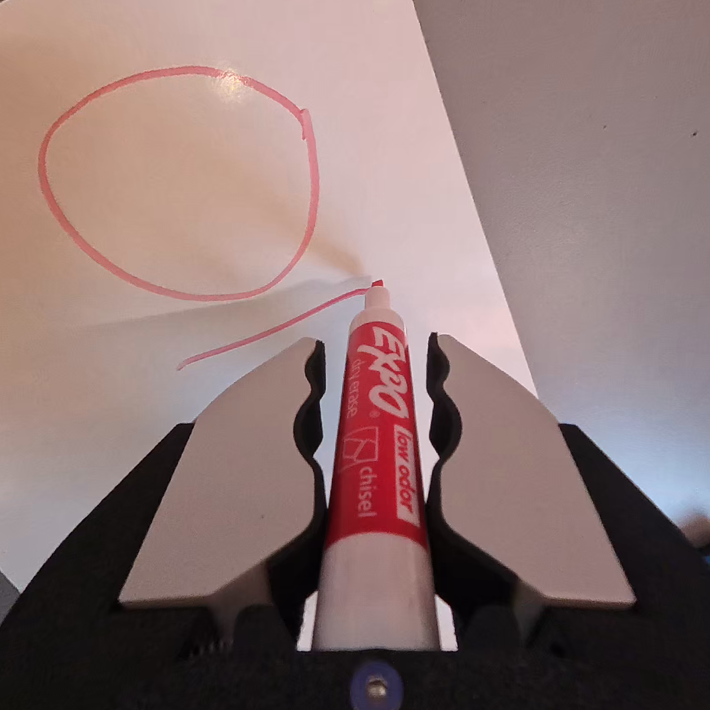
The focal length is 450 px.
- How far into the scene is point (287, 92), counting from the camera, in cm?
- 14.5 cm
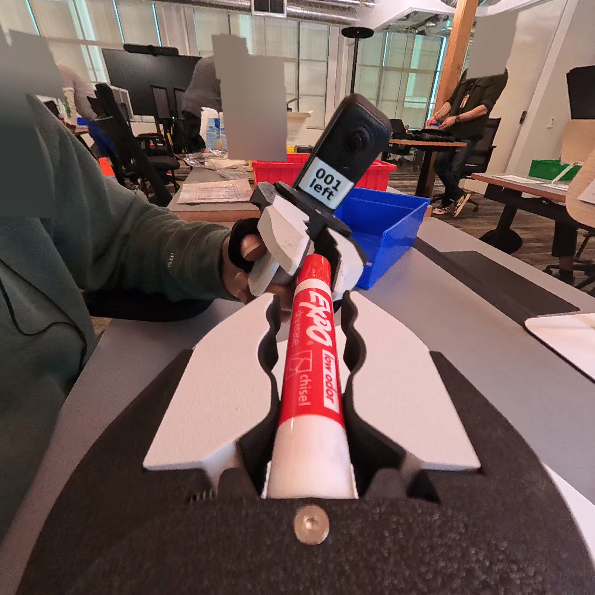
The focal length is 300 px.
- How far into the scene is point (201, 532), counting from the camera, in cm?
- 4.7 cm
